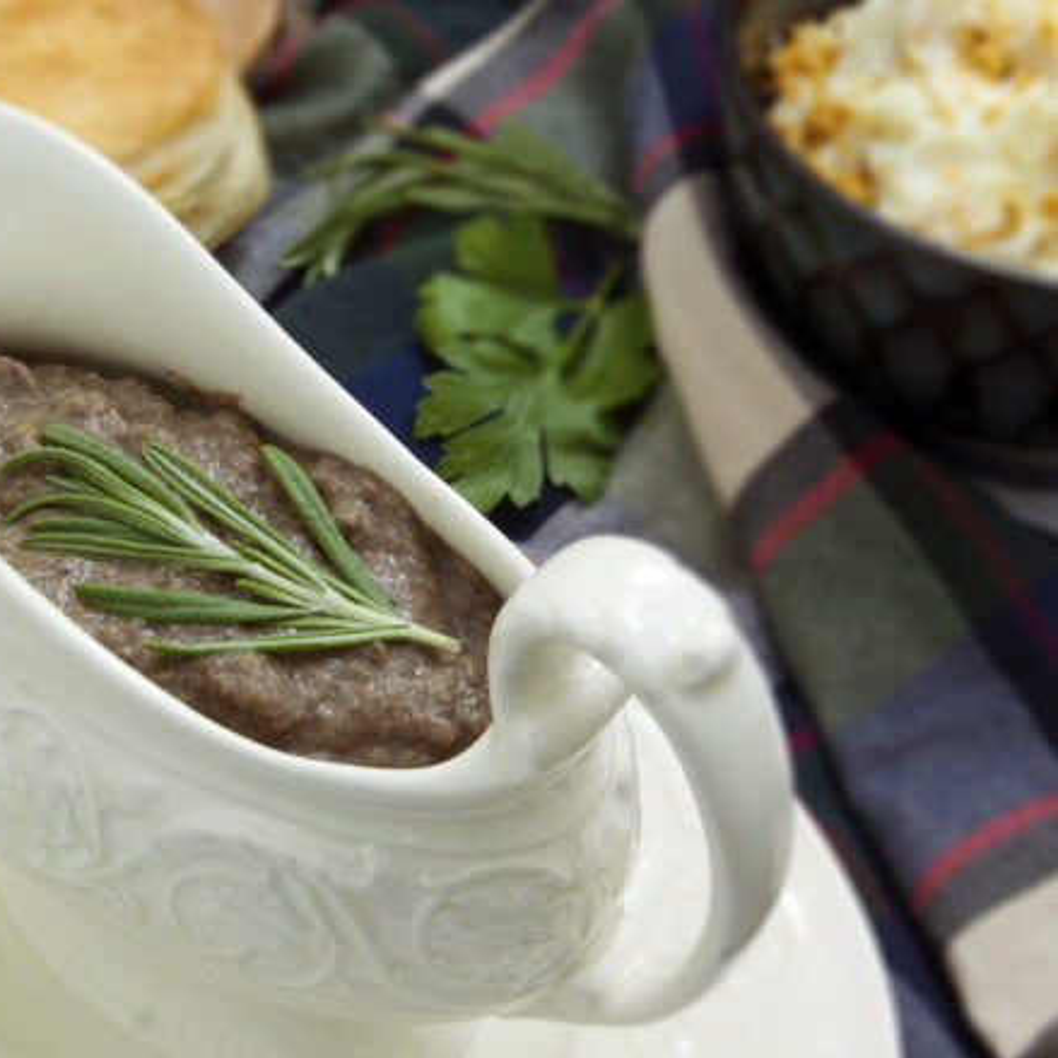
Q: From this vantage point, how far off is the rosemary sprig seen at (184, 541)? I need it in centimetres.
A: Around 38 centimetres.
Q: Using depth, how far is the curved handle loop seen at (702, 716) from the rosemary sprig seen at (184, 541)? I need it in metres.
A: Close to 0.09 metres.
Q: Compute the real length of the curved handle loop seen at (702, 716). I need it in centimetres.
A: Maybe 7 centimetres.
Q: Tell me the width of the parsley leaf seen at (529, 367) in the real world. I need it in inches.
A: I'd say 2 inches.
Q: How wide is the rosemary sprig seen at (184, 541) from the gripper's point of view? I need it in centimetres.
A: The rosemary sprig seen at (184, 541): about 4 centimetres.
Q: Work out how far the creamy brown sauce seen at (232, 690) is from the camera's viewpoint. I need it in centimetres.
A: About 37 centimetres from the camera.
